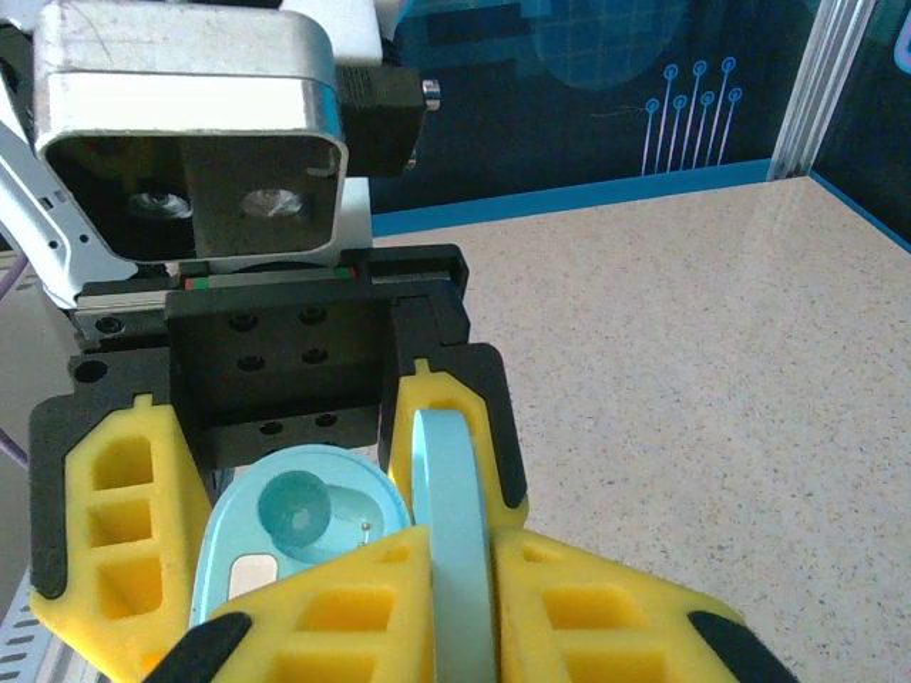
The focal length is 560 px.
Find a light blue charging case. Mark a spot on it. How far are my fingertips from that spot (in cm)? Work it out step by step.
Where the fingertips would meet: at (465, 554), depth ≈ 9.3 cm
Light blue charging case: at (308, 504), depth ≈ 11.4 cm
Ahead = object depth - fingertip depth = 11.4 - 9.3 = 2.1 cm
Right of the fingertips ≈ -3.2 cm
Down from the fingertips ≈ -0.2 cm
Total distance = √(ahead² + right² + down²) = √(2.1² + (-3.2)² + (-0.2)²) = 3.8 cm
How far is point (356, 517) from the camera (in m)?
0.11
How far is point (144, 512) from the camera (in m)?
0.11
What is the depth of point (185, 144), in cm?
7.9
